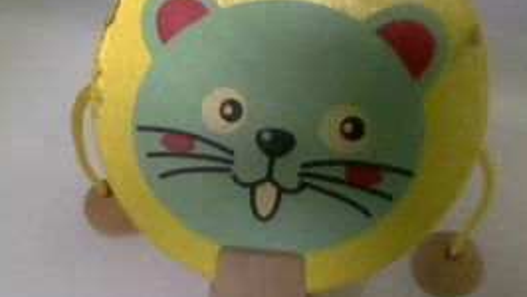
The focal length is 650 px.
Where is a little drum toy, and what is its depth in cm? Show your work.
Location: (288, 90)
Edge pixels: (91, 85), (487, 97)
Size in the image = sqrt((487 - 91)^2 + (97 - 85)^2) = 396 px
Real size ≈ 5.0 cm
Depth = focal length * real size / size in the image = 650 * 5.0 / 396 = 8.2 cm
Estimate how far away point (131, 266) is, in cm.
14.1
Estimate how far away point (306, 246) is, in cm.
8.4
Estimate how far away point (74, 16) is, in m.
0.170
